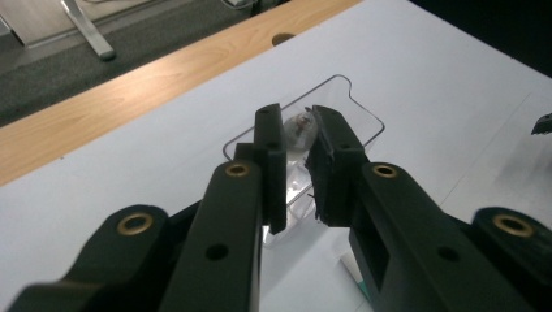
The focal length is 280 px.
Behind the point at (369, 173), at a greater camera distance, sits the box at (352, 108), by 17 centimeters.
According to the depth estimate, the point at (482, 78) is 42 centimeters from the camera.
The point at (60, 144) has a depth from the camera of 32 centimeters.
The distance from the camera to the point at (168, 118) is 33 centimeters.
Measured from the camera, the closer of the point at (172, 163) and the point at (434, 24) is the point at (172, 163).
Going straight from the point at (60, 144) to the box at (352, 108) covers 32 centimeters.
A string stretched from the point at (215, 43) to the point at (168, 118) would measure 18 centimeters.
